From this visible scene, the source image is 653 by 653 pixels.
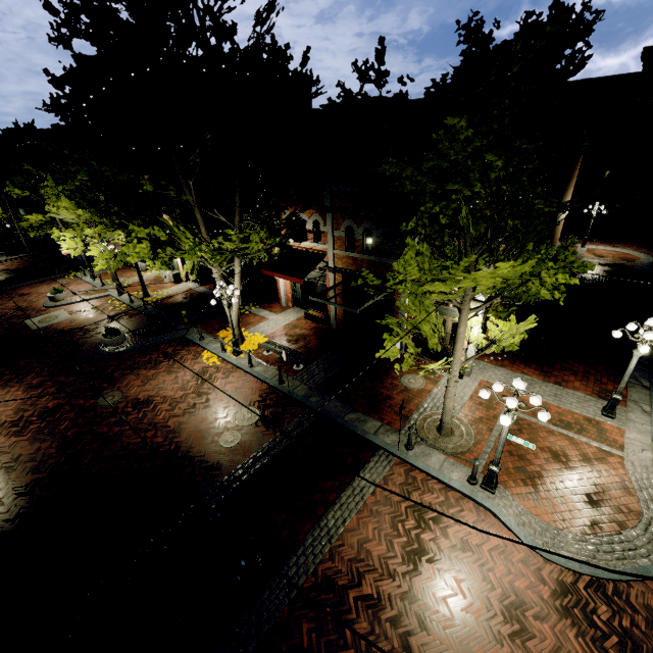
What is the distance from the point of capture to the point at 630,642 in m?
6.27

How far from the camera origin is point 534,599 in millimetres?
6906

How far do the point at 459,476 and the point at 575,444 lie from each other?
4.11m

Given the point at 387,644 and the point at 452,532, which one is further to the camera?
the point at 452,532

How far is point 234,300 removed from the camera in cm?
1377

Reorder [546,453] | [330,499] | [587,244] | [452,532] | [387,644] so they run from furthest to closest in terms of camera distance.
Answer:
[587,244], [546,453], [330,499], [452,532], [387,644]

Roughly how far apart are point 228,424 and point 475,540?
8.30 m

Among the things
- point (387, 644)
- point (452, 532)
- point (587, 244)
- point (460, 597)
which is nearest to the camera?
point (387, 644)

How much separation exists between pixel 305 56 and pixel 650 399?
1663 cm

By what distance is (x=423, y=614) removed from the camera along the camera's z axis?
6.75 m

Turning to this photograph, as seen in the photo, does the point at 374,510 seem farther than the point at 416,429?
No

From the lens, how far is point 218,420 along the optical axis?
11961mm

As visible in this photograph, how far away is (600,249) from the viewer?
90.5 feet

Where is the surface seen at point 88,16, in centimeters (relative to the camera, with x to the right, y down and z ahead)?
(-640, -831, 877)

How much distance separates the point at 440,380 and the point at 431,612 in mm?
7892

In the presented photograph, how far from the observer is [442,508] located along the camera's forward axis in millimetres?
8695

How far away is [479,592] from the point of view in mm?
7051

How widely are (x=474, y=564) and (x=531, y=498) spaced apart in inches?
102

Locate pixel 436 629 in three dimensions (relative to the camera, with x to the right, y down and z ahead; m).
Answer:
(2.20, 6.07, 6.55)

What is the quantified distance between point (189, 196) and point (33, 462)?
34.6 ft

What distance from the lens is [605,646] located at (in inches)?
245

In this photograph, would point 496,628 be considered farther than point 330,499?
No

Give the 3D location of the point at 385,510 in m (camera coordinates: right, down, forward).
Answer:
(1.57, 4.91, 8.71)
